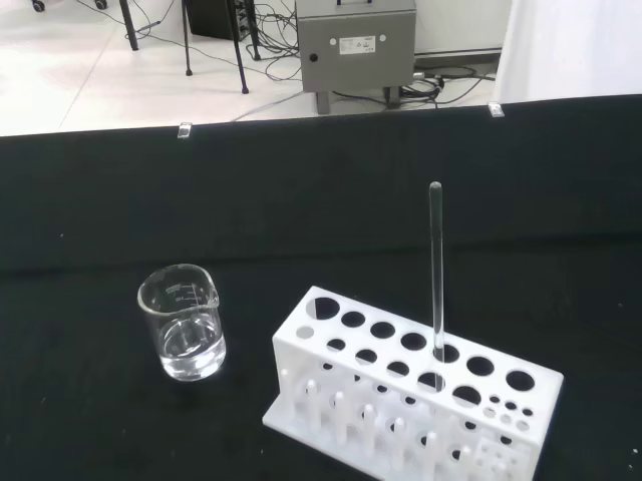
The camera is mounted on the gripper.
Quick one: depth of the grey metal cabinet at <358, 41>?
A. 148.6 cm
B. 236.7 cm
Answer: B.
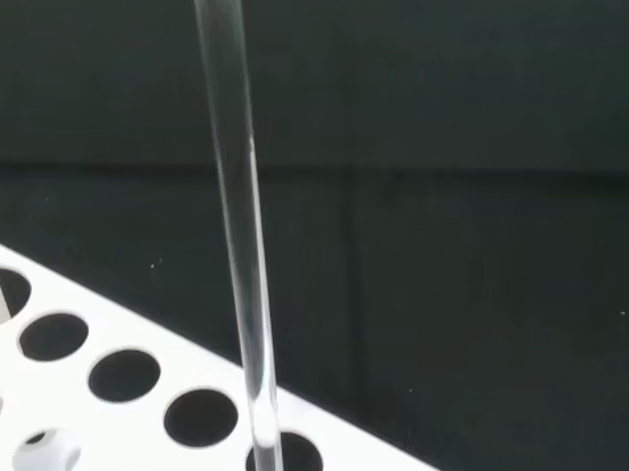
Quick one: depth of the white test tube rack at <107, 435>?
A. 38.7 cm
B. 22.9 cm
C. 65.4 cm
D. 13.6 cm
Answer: B.
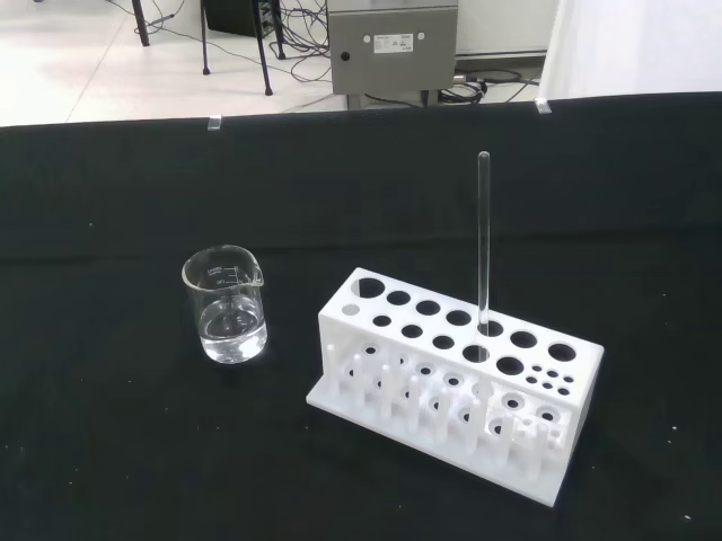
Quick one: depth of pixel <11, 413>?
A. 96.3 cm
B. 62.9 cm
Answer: B.
